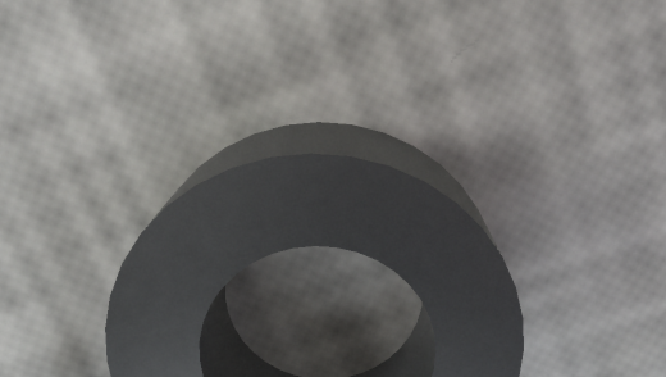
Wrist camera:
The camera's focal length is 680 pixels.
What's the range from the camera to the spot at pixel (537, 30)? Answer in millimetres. 98
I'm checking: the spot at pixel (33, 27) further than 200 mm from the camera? no
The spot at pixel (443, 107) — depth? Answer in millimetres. 101
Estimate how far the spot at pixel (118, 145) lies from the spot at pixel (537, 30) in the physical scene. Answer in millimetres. 64
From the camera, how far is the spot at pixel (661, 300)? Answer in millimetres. 109
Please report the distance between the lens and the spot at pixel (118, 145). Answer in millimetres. 105
